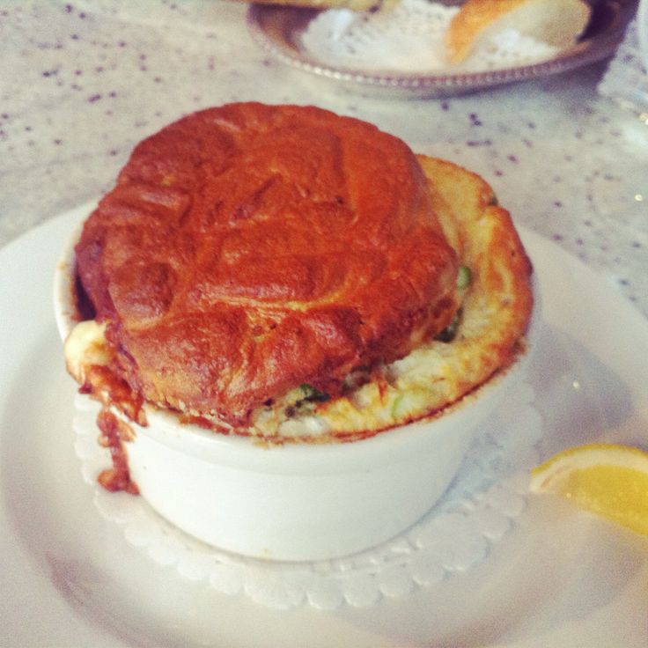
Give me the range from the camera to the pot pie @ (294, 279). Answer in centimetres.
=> 23.5 cm
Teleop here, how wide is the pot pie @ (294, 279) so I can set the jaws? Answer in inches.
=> 4.2 in
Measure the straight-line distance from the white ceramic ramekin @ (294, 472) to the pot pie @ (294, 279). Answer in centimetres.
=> 4.4 cm
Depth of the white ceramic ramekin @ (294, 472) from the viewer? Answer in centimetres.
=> 23.3 cm
